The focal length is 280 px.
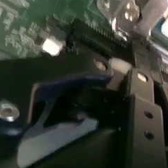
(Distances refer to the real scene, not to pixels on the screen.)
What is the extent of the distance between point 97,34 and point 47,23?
29mm

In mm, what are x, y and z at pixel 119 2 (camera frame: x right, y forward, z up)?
(18, 139, 41)

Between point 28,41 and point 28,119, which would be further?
point 28,41

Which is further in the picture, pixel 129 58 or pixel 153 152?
pixel 129 58

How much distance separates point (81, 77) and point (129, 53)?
0.162ft

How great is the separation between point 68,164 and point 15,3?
0.109 meters

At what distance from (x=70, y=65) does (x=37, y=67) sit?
0.013m

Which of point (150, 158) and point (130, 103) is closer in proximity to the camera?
point (150, 158)

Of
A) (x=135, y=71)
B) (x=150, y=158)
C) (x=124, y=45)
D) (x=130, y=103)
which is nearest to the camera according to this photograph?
(x=150, y=158)

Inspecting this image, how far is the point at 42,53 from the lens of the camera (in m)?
0.171

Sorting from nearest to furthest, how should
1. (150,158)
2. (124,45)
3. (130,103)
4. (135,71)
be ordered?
(150,158) → (130,103) → (135,71) → (124,45)

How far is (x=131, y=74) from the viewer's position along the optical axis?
0.115m

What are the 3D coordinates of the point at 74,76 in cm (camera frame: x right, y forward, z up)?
(-0.3, 9.9, 0.3)

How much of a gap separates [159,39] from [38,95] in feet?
0.269

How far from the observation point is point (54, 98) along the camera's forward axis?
0.324ft

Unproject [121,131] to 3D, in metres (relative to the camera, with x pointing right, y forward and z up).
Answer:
(0.012, 0.086, -0.014)

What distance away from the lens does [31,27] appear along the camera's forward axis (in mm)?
161

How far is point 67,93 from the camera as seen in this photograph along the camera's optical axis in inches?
4.22

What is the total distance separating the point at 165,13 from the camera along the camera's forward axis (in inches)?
5.21

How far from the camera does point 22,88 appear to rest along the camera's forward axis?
0.084 m

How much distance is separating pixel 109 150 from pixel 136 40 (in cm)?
8.1

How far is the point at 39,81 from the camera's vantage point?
0.292ft

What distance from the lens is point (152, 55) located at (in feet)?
0.466
